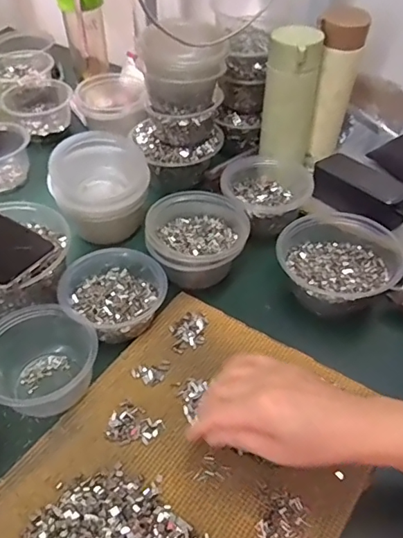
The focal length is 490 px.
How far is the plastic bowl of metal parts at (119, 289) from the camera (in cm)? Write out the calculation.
Opposite edges: (57, 293), (167, 293)
Real span ≈ 12.3 cm
Span in pixels = 167 − 57 = 110 px
Depth = focal length × real span / span in pixels = 490 × 12.3 / 110 = 54.8 cm
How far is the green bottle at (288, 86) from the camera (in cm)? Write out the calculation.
Opposite edges: (300, 25), (280, 161)
Real span ≈ 17.9 cm
Span in pixels = √((300 − 280)² + (161 − 25)²) = 137 px
Depth = focal length × real span / span in pixels = 490 × 17.9 / 137 = 64.0 cm
